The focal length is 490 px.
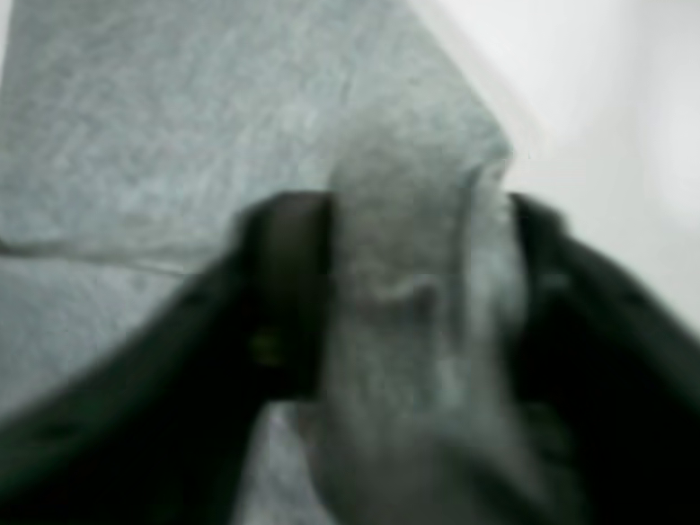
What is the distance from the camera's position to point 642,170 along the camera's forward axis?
99 millimetres

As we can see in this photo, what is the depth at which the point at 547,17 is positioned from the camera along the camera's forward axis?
0.378 ft

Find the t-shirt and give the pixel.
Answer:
[152, 108]

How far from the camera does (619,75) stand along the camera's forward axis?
0.342 feet

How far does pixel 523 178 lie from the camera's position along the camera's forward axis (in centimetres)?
10.9

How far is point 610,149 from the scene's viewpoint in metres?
0.103

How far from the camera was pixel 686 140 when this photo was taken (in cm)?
9.5

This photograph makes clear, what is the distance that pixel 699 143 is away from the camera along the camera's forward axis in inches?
3.70

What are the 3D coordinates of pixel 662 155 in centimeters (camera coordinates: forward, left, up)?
(9.7, -6.7, 2.3)

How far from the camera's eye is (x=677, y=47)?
0.099 meters
